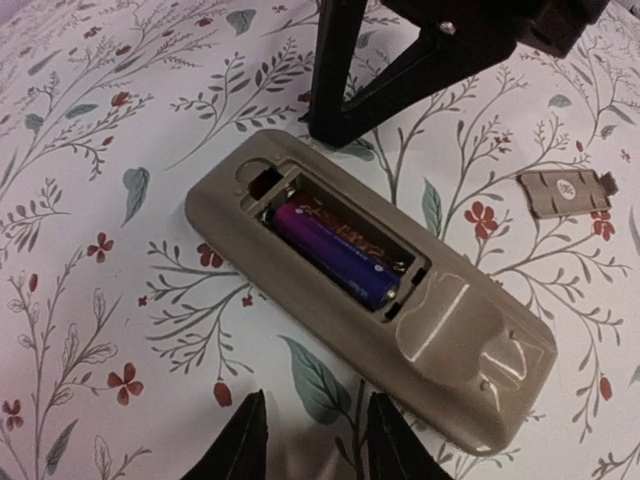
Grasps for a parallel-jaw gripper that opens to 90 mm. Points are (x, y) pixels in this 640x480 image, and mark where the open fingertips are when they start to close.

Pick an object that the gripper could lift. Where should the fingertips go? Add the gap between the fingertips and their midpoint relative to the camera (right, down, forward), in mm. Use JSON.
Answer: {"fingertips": [[296, 375], [423, 219]], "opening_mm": 68, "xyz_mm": [16, 18, 107]}

